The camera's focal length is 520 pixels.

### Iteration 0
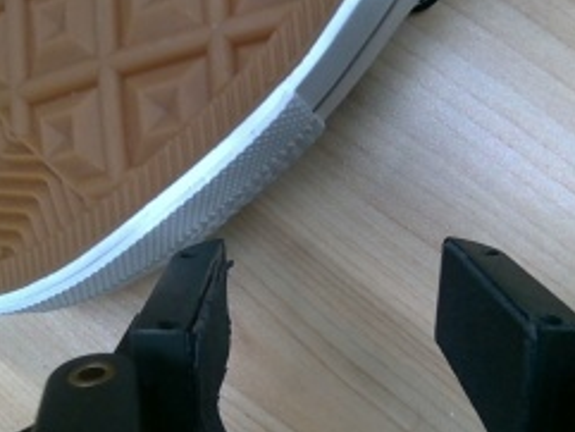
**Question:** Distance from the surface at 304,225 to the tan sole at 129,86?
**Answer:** 6.8 centimetres

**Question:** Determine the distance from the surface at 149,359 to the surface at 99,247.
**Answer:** 3.9 centimetres


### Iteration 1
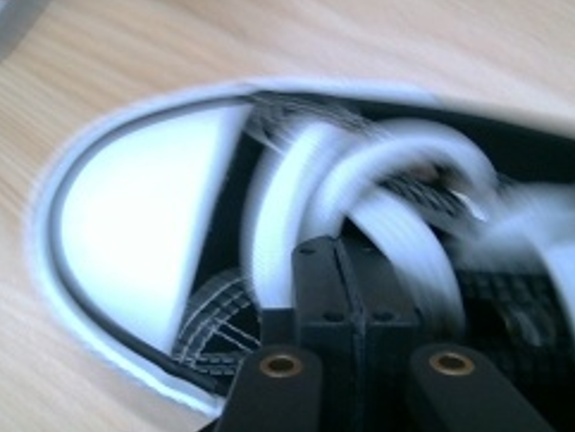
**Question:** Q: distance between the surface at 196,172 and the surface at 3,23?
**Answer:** 8.7 centimetres

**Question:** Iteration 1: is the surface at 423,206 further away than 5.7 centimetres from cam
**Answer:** yes

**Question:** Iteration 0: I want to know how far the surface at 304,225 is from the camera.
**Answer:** 15.2 centimetres

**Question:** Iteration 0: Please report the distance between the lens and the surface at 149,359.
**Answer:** 7.0 centimetres

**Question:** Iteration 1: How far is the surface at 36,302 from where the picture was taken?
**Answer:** 15.9 centimetres

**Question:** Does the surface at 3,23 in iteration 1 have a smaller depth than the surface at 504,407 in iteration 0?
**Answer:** no

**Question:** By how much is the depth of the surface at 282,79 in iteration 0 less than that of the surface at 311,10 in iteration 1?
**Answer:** 7.9 centimetres

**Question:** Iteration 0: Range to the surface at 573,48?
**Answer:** 15.8 centimetres

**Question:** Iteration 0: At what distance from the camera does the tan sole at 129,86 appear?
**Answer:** 10.2 centimetres

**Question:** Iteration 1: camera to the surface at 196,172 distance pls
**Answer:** 16.0 centimetres

